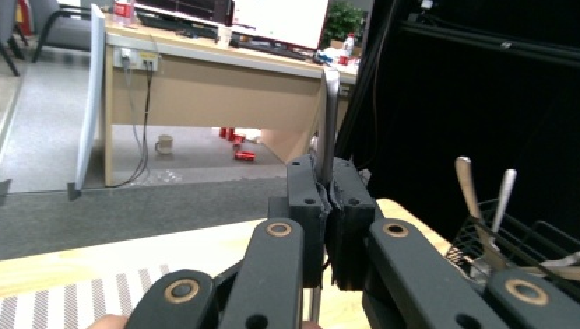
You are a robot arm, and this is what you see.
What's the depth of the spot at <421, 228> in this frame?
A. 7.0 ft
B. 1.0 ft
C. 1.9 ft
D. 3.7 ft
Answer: C
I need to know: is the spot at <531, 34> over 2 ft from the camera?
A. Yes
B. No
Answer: A
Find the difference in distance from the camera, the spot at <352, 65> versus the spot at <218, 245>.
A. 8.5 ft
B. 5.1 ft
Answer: B
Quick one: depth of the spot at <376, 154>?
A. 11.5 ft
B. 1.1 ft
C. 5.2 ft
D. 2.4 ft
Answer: C
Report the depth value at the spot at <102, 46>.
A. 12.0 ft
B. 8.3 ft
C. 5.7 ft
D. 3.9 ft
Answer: D
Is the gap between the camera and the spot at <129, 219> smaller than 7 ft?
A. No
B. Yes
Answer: B
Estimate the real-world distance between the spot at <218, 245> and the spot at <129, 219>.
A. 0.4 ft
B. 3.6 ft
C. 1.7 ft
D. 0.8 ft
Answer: B
